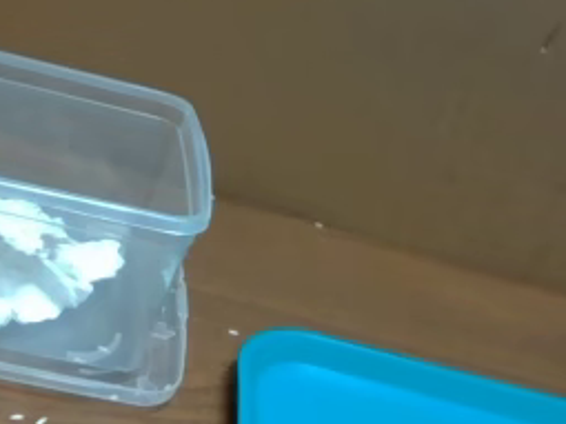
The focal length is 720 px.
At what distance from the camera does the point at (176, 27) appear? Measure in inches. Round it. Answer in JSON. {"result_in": 22}
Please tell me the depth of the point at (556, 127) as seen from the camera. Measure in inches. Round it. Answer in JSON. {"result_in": 24}
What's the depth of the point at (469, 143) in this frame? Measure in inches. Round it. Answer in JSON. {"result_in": 24}
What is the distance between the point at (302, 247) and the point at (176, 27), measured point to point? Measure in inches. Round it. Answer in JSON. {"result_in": 8}
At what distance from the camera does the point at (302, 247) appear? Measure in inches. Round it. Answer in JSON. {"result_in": 23}
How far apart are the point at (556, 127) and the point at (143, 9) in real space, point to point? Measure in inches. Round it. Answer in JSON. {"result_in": 13}
